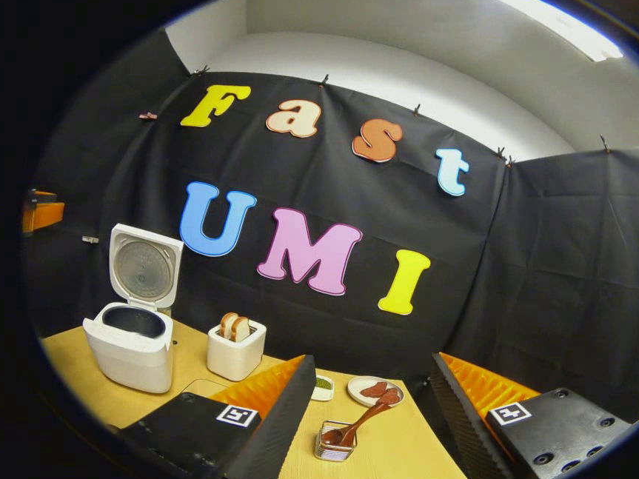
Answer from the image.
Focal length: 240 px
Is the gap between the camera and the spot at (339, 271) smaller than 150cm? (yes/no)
Yes.

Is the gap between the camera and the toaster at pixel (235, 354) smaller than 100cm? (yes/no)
Yes.

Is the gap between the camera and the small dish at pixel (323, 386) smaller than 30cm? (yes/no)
No.

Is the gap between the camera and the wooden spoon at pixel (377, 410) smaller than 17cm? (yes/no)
No.

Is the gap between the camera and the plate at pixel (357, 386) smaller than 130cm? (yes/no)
Yes.

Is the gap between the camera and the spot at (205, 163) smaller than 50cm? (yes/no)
No.

